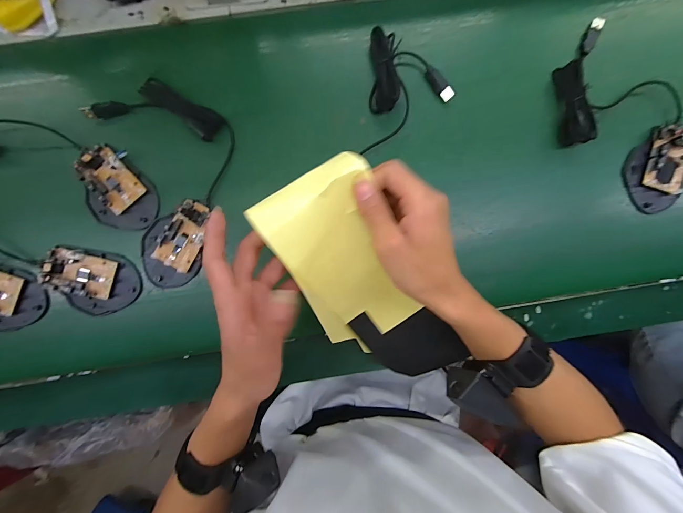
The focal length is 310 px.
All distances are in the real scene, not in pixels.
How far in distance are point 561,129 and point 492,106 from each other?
85mm

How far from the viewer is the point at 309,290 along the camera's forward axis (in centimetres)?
28.5

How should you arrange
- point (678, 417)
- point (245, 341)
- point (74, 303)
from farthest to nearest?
1. point (678, 417)
2. point (74, 303)
3. point (245, 341)

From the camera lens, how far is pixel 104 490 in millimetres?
1221

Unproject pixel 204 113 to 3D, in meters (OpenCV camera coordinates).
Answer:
(-0.161, -0.168, 0.363)

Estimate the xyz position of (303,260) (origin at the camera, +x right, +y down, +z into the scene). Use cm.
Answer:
(-3.2, 0.4, 26.3)

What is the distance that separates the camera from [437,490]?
0.850 ft

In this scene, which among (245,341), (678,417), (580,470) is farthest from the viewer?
(678,417)

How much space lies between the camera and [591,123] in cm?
35.5

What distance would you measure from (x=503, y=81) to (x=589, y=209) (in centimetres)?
19.4

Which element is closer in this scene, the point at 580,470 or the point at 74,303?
the point at 580,470

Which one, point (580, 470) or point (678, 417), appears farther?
point (678, 417)

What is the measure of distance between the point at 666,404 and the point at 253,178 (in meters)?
0.862

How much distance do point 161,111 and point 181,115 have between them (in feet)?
0.082

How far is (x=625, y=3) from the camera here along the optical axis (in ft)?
1.272

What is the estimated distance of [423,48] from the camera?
1.224ft

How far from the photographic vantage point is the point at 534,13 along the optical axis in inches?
15.26

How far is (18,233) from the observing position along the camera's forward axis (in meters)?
0.367

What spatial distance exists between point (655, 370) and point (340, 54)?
32.44 inches

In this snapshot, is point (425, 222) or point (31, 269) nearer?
point (425, 222)

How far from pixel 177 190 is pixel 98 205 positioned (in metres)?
0.089

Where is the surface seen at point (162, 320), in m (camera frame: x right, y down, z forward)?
(-0.217, 0.077, 0.375)

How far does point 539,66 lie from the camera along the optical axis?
1.279ft
